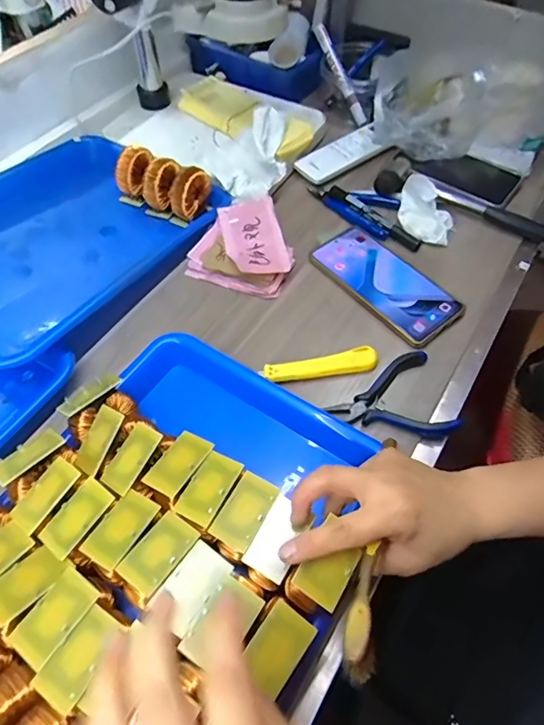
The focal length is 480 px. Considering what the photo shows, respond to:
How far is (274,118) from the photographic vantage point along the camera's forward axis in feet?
1.807

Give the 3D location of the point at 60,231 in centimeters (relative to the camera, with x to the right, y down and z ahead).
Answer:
(-24.1, -15.0, 54.8)

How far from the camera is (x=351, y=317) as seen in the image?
20.01 inches

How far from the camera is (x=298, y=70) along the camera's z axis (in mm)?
640

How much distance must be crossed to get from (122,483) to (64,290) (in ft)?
0.819

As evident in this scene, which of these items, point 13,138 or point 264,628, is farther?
point 13,138

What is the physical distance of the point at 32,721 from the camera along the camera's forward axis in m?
0.280

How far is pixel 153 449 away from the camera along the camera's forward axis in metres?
0.354

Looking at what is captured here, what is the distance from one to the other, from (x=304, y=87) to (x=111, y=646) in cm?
68.6

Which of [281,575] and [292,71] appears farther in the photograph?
[292,71]

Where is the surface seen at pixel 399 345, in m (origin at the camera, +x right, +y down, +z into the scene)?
(0.128, -0.017, 0.478)

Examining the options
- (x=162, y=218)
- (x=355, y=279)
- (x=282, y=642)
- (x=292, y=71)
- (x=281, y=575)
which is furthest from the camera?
(x=292, y=71)

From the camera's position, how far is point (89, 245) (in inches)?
21.41

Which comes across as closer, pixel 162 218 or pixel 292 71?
pixel 162 218

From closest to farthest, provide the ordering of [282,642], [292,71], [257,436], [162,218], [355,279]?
[282,642] < [257,436] < [355,279] < [162,218] < [292,71]

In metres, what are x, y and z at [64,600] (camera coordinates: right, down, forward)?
(-0.130, 0.149, 0.305)

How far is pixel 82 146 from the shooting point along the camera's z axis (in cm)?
61.9

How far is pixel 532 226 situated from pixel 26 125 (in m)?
0.620

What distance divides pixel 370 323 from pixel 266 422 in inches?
5.95

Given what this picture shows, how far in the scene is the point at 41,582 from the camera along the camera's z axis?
31.1 centimetres

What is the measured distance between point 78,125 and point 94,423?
44.7 cm

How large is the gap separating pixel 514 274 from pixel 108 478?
0.474 m

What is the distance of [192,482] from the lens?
346 mm
